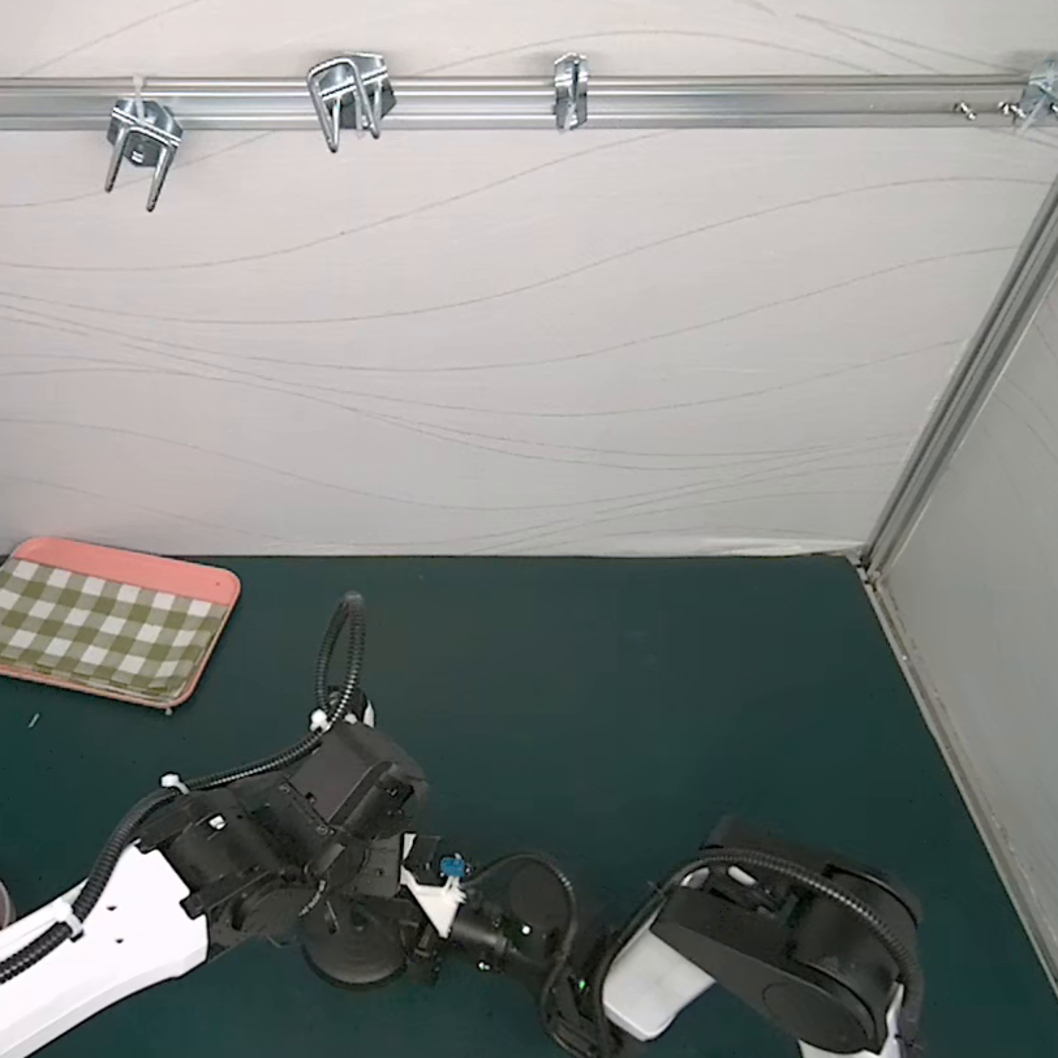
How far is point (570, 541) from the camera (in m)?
1.251
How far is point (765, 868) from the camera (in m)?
0.570
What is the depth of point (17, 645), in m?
1.137
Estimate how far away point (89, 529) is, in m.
1.242
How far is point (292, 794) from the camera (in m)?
0.577
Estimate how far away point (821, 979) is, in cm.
51.0
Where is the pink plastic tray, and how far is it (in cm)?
(94, 562), 123.2 cm
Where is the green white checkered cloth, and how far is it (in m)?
(64, 626), 1.162 m
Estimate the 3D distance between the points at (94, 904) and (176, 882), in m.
0.043
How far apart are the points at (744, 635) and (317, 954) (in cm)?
65.2
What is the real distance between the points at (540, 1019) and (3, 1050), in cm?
43.2
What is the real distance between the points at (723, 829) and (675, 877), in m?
0.043
